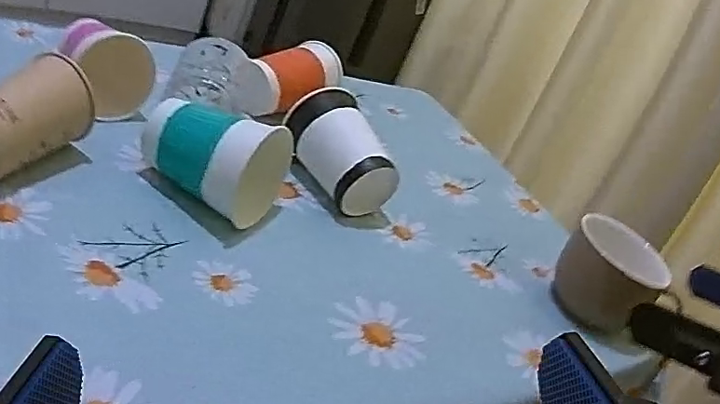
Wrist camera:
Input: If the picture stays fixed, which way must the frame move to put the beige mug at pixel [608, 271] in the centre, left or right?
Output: right
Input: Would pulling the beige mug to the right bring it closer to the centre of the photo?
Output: no
